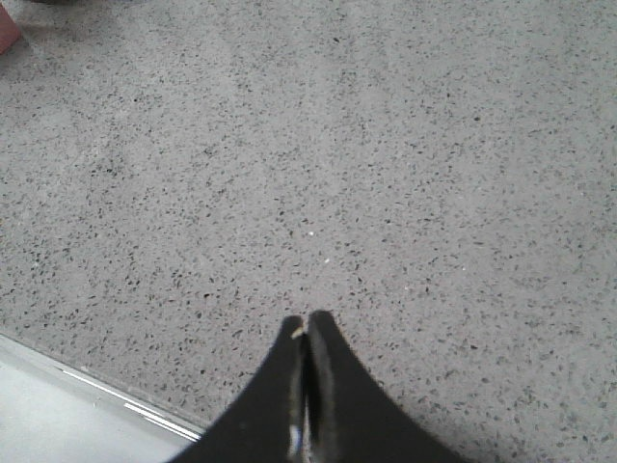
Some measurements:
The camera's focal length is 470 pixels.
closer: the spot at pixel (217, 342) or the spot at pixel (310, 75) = the spot at pixel (217, 342)
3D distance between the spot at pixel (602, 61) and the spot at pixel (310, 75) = 189mm
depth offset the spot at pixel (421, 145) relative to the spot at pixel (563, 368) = 83mm
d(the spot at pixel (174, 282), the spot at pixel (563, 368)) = 189mm
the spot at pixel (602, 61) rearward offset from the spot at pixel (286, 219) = 40mm
